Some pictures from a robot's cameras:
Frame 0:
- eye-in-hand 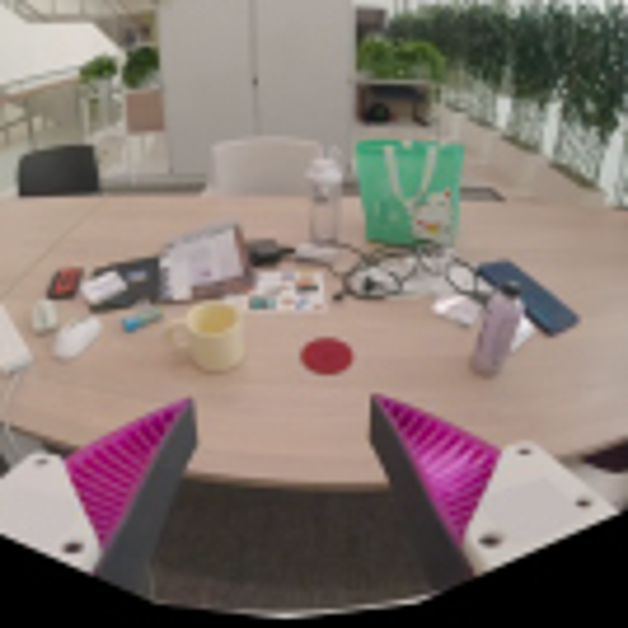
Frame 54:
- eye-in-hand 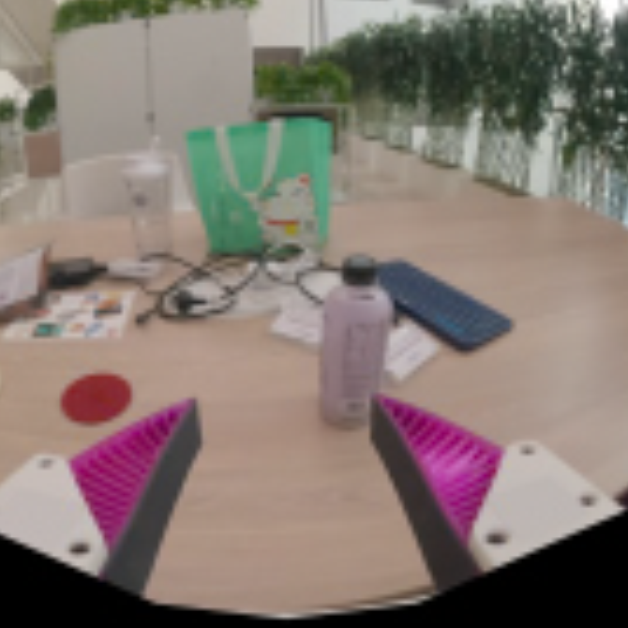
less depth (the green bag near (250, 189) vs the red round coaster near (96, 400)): red round coaster
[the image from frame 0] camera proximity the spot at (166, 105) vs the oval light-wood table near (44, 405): oval light-wood table near (44, 405)
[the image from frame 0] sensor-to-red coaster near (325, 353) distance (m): 0.7
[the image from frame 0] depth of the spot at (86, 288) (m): 0.8
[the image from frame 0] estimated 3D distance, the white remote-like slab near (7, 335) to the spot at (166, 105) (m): 2.8
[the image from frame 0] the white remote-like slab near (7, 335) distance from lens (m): 0.6
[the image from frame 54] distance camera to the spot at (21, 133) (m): 2.5
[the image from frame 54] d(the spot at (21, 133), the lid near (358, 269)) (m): 3.5
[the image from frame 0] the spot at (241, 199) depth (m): 1.3
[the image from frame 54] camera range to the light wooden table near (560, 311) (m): 0.6
